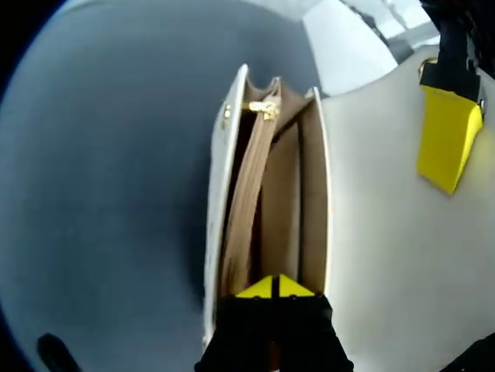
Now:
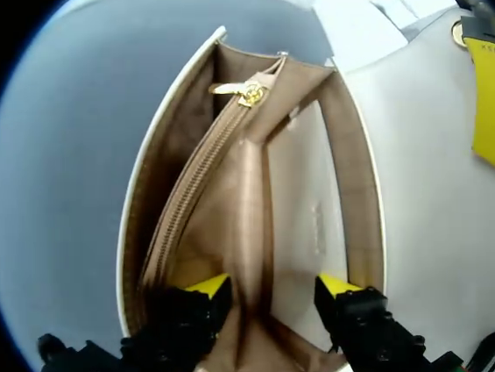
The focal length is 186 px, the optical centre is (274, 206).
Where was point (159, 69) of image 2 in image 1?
[156, 81]
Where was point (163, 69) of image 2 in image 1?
[160, 82]
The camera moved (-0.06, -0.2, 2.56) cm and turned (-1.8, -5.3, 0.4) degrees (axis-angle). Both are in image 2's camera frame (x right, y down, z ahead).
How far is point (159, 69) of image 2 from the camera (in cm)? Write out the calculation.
Match in image 1: (156, 81)
Lens distortion: too large to triangulate
Depth ≈ 13.6 cm
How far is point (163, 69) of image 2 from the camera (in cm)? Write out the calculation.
Match in image 1: (160, 82)
Lens distortion: too large to triangulate
Depth ≈ 13.8 cm
